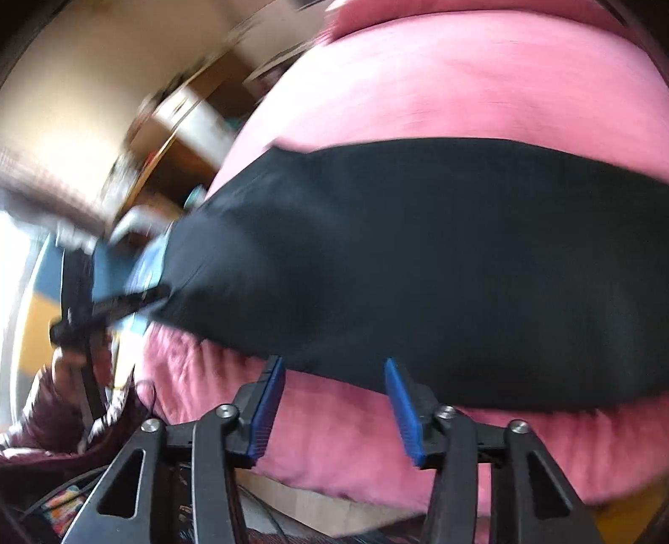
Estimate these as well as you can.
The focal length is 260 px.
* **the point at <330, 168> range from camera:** 0.25 meters.
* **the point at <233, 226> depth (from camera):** 0.29 meters.
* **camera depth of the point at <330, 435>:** 0.16 meters.
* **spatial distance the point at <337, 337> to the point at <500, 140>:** 0.22 meters.
